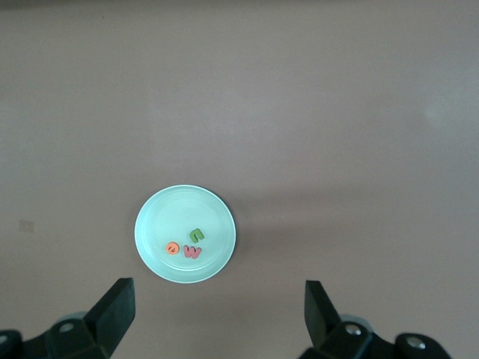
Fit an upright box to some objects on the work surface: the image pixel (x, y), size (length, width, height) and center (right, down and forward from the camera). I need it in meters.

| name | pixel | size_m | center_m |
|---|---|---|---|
| turquoise plate | [184, 233] | [0.193, 0.192, 0.019] | [-0.107, 0.109, 0.581] |

